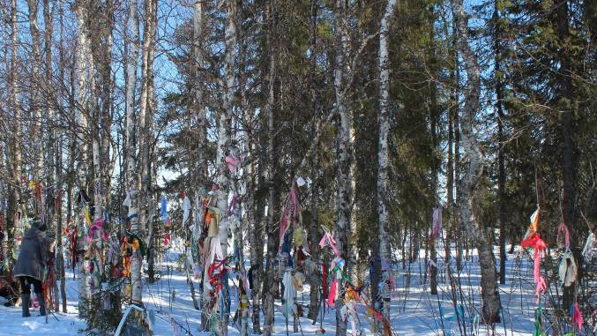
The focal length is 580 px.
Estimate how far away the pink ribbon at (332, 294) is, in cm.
623.4
